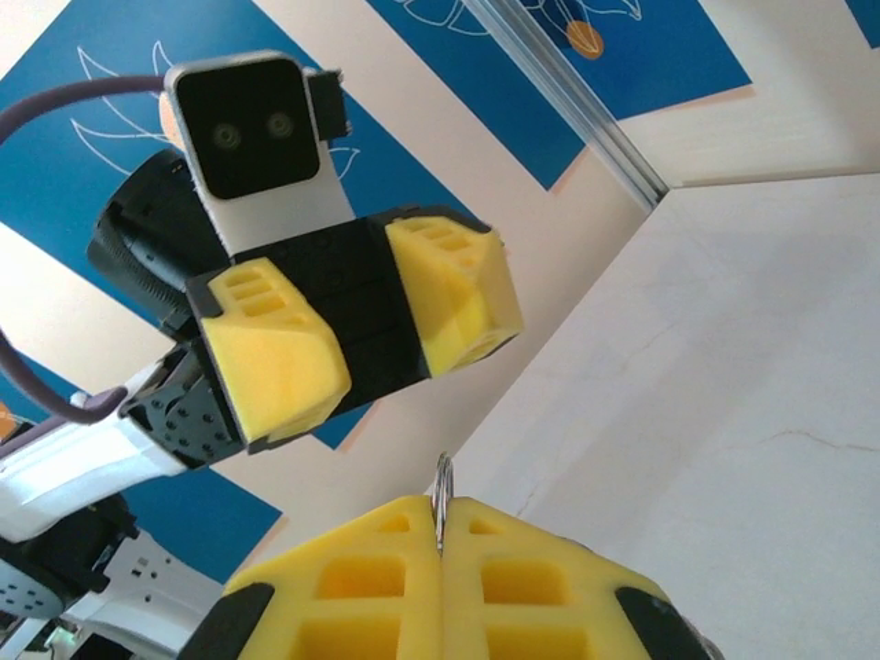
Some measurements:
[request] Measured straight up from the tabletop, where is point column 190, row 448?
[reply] Approximately 14.4 in.
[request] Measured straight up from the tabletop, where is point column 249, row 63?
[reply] Approximately 17.6 in.
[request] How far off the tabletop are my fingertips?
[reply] Approximately 14.1 in.
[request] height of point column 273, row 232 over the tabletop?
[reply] Approximately 16.1 in.
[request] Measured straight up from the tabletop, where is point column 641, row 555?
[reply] Approximately 0.0 in.
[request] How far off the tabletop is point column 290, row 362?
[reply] Approximately 15.2 in.
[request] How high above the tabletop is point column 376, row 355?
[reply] Approximately 13.8 in.
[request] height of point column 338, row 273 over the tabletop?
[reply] Approximately 15.0 in.
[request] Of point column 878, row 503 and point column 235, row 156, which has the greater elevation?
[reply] Point column 235, row 156.
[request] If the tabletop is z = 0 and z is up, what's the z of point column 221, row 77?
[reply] Approximately 17.7 in.
